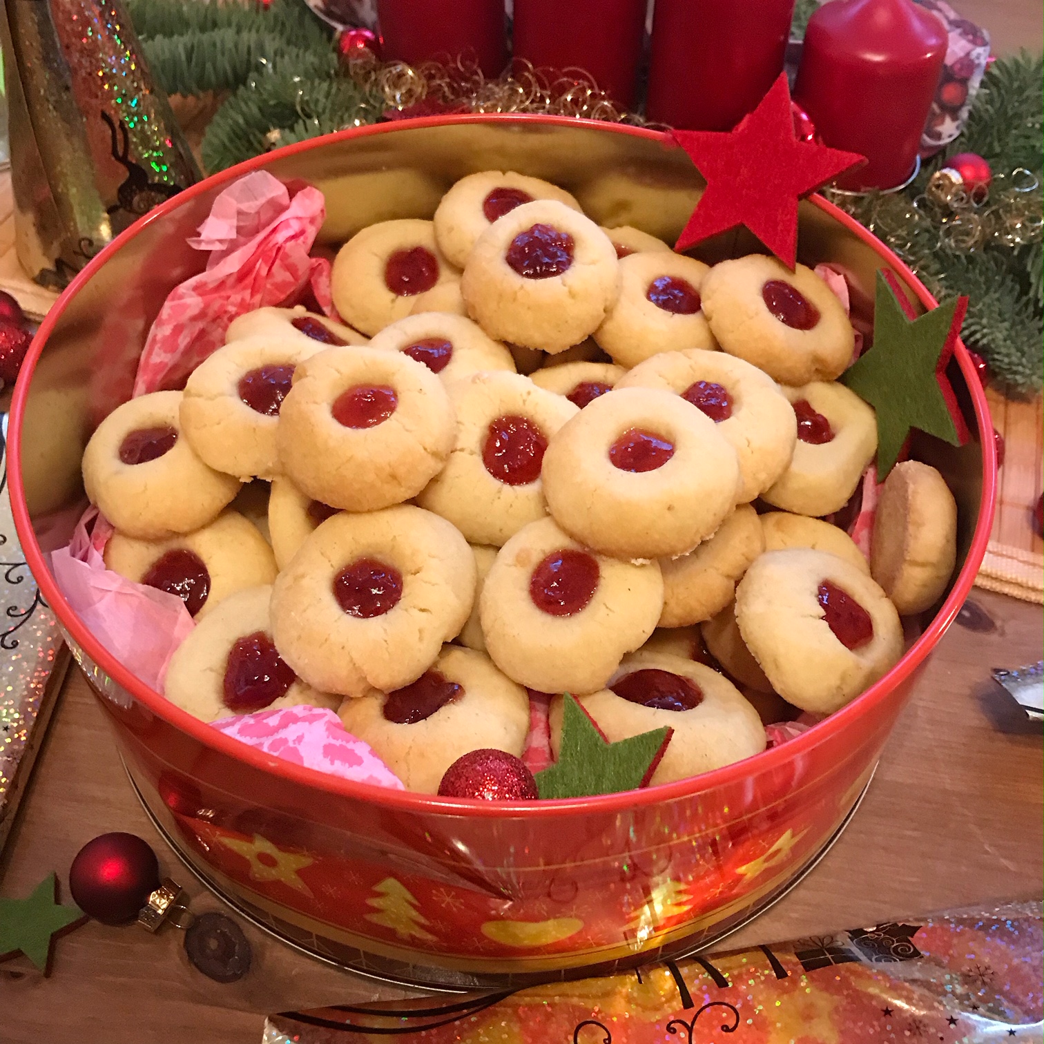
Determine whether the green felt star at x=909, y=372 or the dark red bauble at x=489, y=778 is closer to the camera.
The dark red bauble.

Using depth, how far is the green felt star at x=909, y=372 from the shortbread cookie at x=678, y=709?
About 10.4 centimeters.

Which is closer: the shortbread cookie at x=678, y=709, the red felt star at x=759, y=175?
The shortbread cookie.

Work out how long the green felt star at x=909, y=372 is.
About 5.1 centimeters.

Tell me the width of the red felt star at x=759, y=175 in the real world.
About 4.3 centimeters.

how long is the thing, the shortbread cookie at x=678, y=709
About 4.7 centimeters.

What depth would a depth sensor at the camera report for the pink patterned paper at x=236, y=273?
About 41.3 centimeters.

